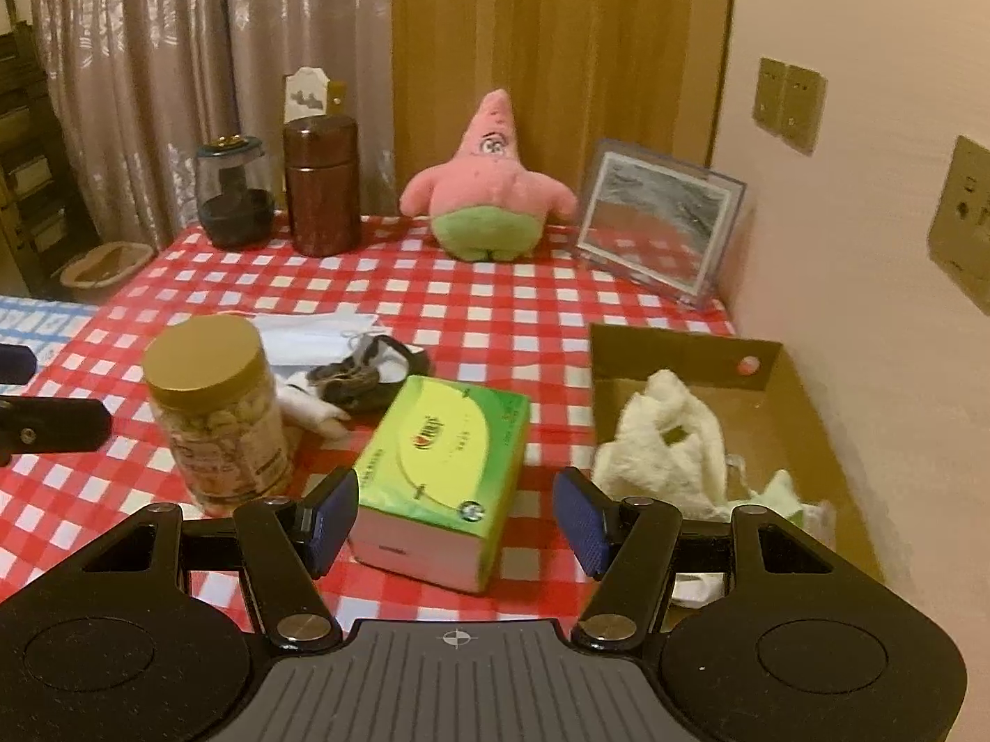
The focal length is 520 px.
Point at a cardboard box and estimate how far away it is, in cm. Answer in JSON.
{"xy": [439, 466], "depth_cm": 31.8}
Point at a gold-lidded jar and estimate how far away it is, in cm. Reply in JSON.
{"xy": [211, 384], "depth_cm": 30.9}
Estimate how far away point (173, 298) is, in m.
0.633
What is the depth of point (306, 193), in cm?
68.4
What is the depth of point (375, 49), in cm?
141.0
